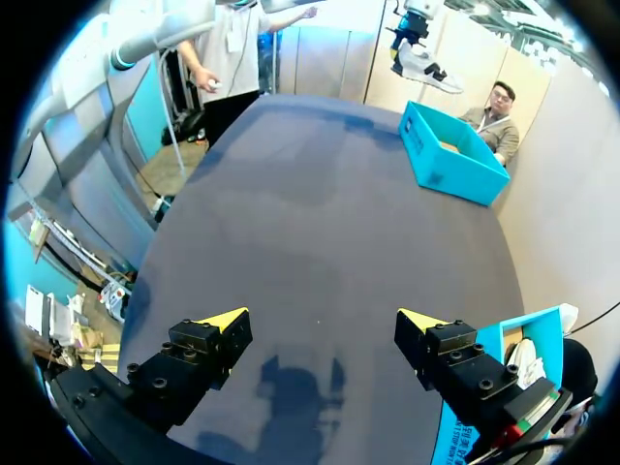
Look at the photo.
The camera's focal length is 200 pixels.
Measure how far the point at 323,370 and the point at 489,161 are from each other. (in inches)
The point at 323,370 and the point at 489,161 are 31.0 in apart.
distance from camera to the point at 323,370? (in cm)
The point at 323,370 is at a depth of 27.0 cm.
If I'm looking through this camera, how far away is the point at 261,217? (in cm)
Along the camera's viewing axis, the point at 261,217 is 41.1 cm out.
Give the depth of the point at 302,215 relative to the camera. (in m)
Seen from the camera, the point at 302,215 lies at a depth of 0.424 m.
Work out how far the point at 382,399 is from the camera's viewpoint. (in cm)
Looking through the camera, the point at 382,399 is about 24.5 cm away.
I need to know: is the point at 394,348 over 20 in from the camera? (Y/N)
N
